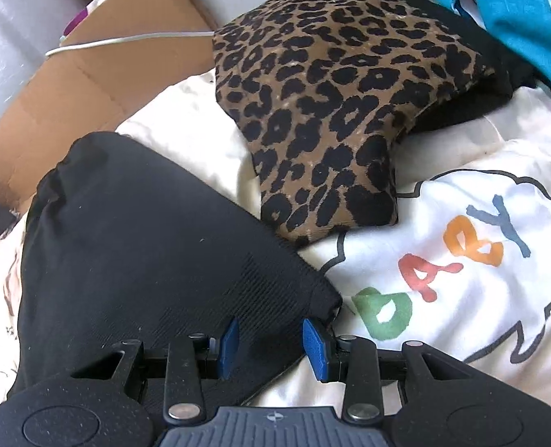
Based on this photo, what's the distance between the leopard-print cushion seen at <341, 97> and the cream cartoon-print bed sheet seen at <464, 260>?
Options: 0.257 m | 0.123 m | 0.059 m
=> 0.123 m
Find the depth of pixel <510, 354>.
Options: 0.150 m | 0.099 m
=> 0.099 m
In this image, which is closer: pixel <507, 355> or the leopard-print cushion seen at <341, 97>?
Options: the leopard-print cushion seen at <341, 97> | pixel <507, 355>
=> pixel <507, 355>
